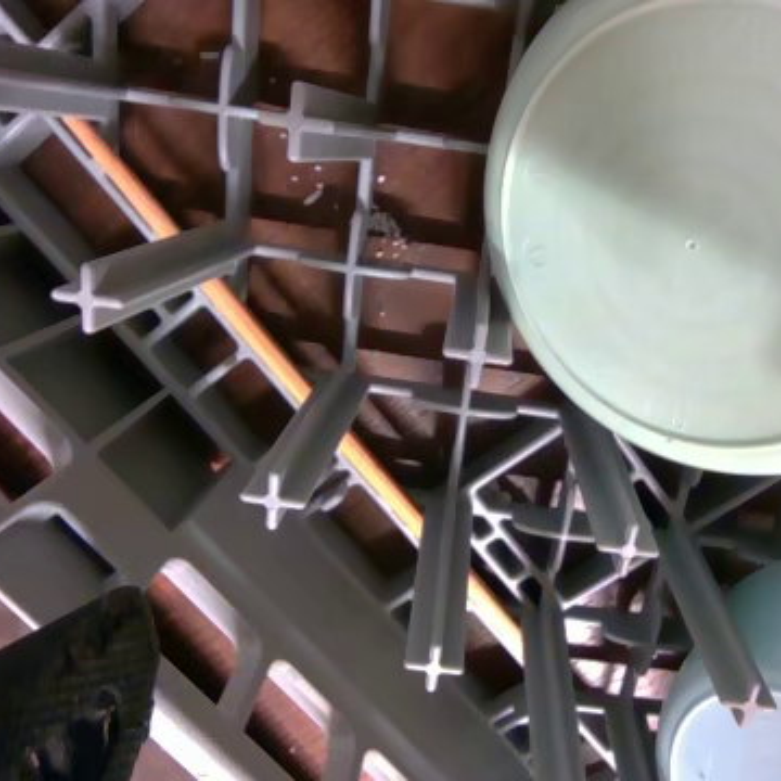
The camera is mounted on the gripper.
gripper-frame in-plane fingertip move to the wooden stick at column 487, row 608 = 0.1 cm to the left and 9.8 cm down
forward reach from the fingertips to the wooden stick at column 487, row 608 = 11.6 cm
